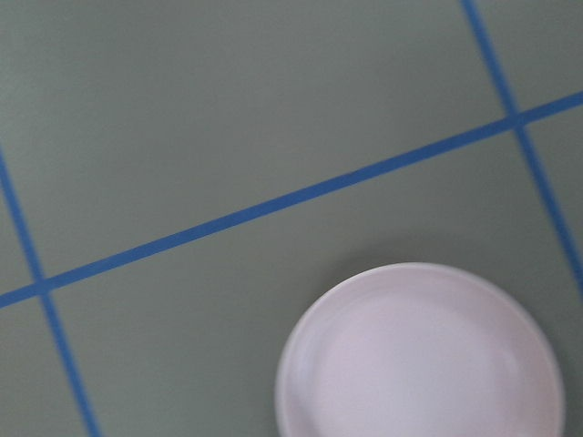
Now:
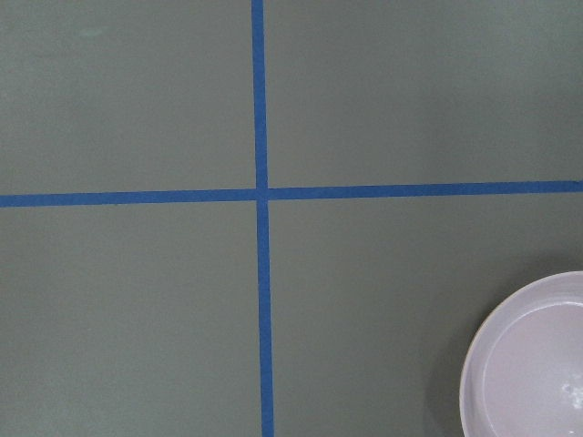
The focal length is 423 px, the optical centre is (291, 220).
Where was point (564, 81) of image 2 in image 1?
[267, 90]
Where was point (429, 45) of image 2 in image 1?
[119, 97]
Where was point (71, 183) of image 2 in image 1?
out of view
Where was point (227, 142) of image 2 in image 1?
out of view
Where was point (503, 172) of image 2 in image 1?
[230, 204]
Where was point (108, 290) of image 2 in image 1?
out of view
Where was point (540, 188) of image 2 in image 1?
[273, 209]
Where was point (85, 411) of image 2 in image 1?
out of view
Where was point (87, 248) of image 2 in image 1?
out of view
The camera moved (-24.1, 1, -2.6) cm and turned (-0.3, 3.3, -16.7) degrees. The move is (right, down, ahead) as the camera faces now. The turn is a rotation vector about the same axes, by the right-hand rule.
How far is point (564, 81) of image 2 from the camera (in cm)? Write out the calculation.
Match in image 1: (267, 90)
Lens distortion: small
Without the rotation = (267, 90) rotated by (0.3, -3.3, 16.7) degrees = (282, 82)
Disparity in x = 282 − 564 = -282 px
Pixels from centre = 282 − 291 = -9 px
Depth = (focal length × move right − pixels from centre × move ahead) / disparity = (423 × (-24.1) − (-9) × (-2.6)) / (-282) = (-10194.3 − 23.4) / (-282) = -10217.7 / (-282) = 36.2 cm
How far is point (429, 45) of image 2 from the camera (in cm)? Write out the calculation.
Match in image 1: (119, 97)
Lens distortion: small
Without the rotation = (119, 97) rotated by (0.3, -3.3, 16.7) degrees = (134, 43)
Disparity in x = 134 − 429 = -295 px
Pixels from centre = 134 − 291 = -157 px
Depth = (focal length × move right − pixels from centre × move ahead) / disparity = (423 × (-24.1) − (-157) × (-2.6)) / (-295) = (-10194.3 − 408.2) / (-295) = -10602.5 / (-295) = 35.9 cm
